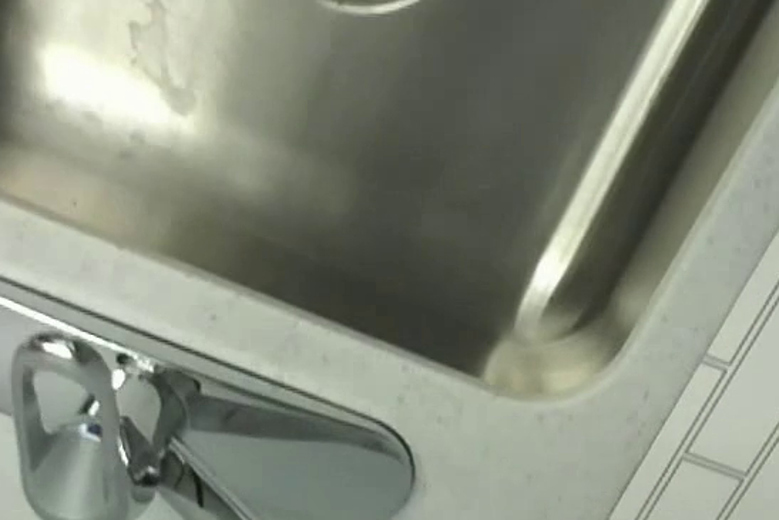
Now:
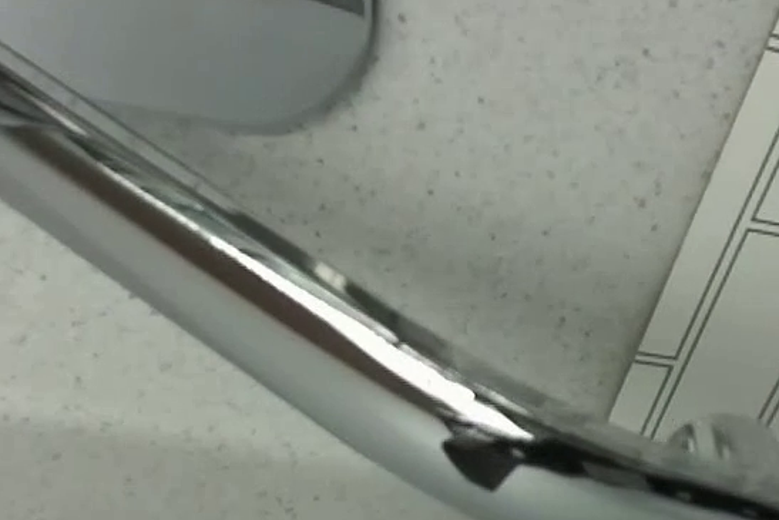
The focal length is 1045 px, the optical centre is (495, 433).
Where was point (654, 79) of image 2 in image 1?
out of view
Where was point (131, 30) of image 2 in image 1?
[294, 475]
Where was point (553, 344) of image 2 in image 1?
out of view
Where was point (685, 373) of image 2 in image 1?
out of view
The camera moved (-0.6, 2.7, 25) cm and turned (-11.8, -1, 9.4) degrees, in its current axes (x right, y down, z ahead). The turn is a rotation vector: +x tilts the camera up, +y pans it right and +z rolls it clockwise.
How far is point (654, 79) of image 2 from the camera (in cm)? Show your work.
In image 1: out of view, so can't triangulate
Estimated depth: about 26.8 cm
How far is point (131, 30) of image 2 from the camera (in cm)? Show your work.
In image 1: (294, 475)
Lens distortion: small
Without the rotation = (294, 475) rotated by (11.8, 1, -9.4) degrees = (303, 291)
Disparity in y = 291 - 30 = 261 px
Pixels from centre = 291 - 433 = -142 px
Depth = (focal length * move down - pixels from centre * move ahead) / disparity = (1045 * 2.7 - (-142) * 25) / 261 = (2821.5 - (-3550)) / 261 = 6371.5 / 261 = 24.4 cm
